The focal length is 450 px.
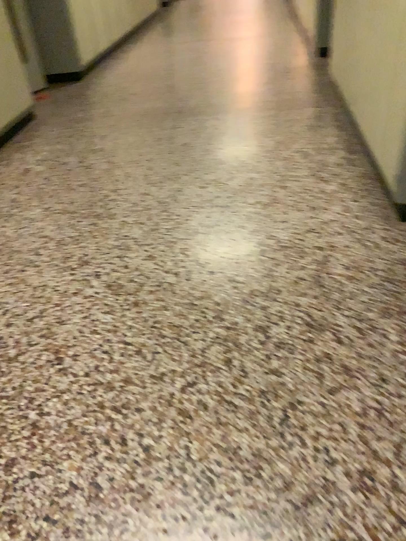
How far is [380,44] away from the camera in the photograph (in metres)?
2.31

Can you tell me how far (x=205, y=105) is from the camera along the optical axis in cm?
409

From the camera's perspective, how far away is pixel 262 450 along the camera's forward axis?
1.29 metres

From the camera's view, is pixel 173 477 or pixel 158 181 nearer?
pixel 173 477

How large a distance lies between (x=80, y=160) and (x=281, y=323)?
7.09 ft

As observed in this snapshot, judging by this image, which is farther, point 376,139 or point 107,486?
point 376,139

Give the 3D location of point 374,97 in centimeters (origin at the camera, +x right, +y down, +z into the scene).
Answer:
(93, -90, 243)

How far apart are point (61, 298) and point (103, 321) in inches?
10.7

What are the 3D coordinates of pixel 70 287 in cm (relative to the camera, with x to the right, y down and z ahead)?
(-59, 10, 201)

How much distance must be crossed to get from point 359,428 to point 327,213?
127 centimetres

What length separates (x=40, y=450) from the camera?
1366mm

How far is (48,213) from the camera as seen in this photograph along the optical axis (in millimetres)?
2619

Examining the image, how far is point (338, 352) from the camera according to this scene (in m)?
1.56

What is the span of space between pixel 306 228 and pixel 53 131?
2595 millimetres

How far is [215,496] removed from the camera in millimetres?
1202

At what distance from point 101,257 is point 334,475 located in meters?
1.42

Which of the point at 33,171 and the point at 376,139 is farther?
the point at 33,171

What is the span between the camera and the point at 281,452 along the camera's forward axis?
1282 mm

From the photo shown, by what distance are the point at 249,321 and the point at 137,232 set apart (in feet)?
2.92

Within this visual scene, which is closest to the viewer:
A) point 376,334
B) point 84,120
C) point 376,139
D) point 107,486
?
point 107,486

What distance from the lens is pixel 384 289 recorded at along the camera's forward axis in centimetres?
180

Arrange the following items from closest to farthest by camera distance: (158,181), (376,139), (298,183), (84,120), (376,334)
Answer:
(376,334) → (376,139) → (298,183) → (158,181) → (84,120)

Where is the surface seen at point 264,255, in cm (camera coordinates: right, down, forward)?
(29, -4, 208)
